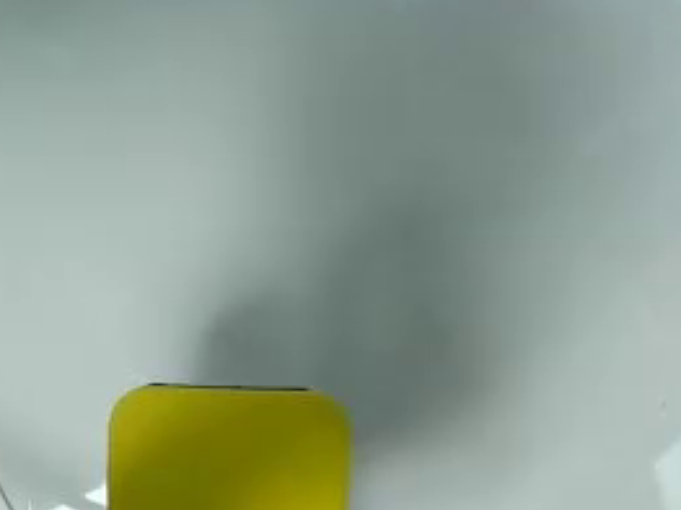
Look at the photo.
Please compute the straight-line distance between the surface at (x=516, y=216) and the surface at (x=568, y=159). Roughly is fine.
4 cm

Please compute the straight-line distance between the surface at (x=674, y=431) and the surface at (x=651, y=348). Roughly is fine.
4 cm

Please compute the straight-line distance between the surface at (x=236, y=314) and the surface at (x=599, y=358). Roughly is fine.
14 cm

